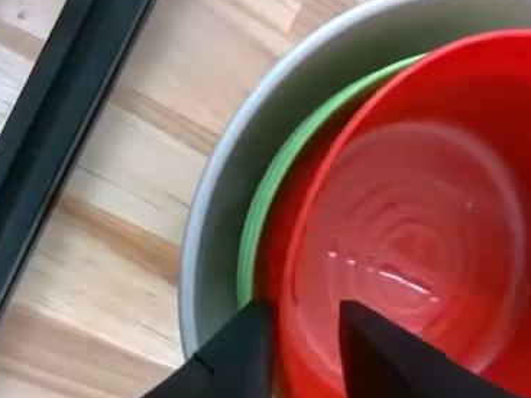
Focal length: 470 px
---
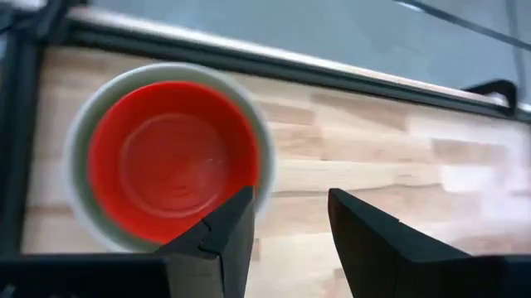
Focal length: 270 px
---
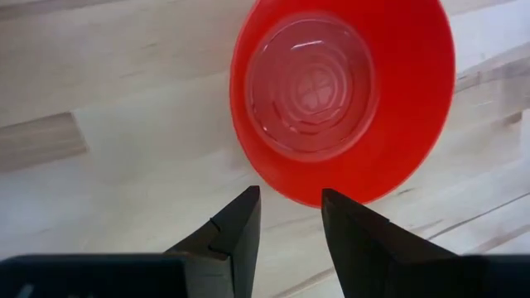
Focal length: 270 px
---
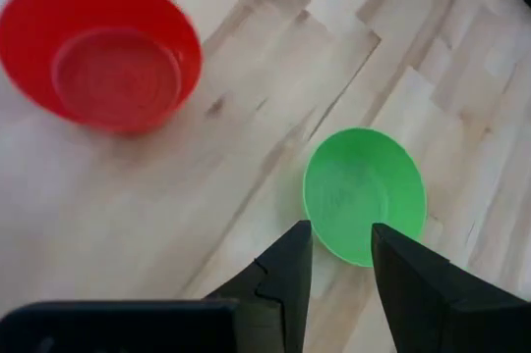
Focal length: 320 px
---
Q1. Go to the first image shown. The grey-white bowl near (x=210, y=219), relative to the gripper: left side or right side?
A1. From what I can see, left.

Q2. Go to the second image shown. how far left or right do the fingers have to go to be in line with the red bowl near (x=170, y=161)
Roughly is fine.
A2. I'd say 10 cm left.

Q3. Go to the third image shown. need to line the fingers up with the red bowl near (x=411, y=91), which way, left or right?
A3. Easy: right.

